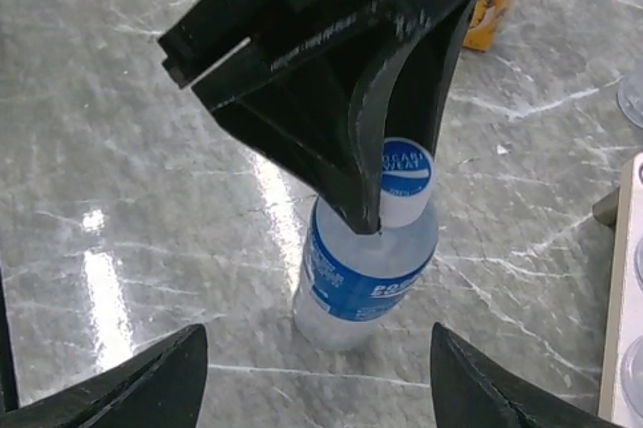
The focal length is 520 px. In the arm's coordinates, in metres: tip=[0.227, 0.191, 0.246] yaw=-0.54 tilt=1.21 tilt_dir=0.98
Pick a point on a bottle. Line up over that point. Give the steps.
Bottle: pixel (355, 275)
Where the gripper would land: (289, 406)
Error right in the image ~ 0.023 m
Error up in the image ~ 0.045 m
Image right, in the arm's axes = (cos(yaw), sin(yaw)) = (cos(-0.54), sin(-0.54)) = (0.858, -0.514)
Image up, in the arm's axes = (-sin(yaw), cos(yaw)) = (0.514, 0.858)
Move = error right * image right + error up * image up = 0.023 * (0.858, -0.514) + 0.045 * (0.514, 0.858) = (0.043, 0.027) m
New position = tip + move = (0.227, 0.191) + (0.043, 0.027) = (0.270, 0.218) m
Length of the move = sqrt(0.043**2 + 0.027**2) = 0.051 m
Lined up before the move (within 0.02 m)? 0.051 >= 0.02, so no
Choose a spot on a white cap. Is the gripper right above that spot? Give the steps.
White cap: pixel (408, 177)
Where the gripper would land: (289, 406)
Error right in the image ~ 0.036 m
Error up in the image ~ 0.067 m
Image right, in the arm's axes = (cos(yaw), sin(yaw)) = (cos(-0.54), sin(-0.54)) = (0.858, -0.514)
Image up, in the arm's axes = (-sin(yaw), cos(yaw)) = (0.514, 0.858)
Move = error right * image right + error up * image up = 0.036 * (0.858, -0.514) + 0.067 * (0.514, 0.858) = (0.065, 0.039) m
New position = tip + move = (0.227, 0.191) + (0.065, 0.039) = (0.292, 0.230) m
Length of the move = sqrt(0.065**2 + 0.039**2) = 0.076 m
Lined up (within 0.02 m)? 0.076 >= 0.02, so no
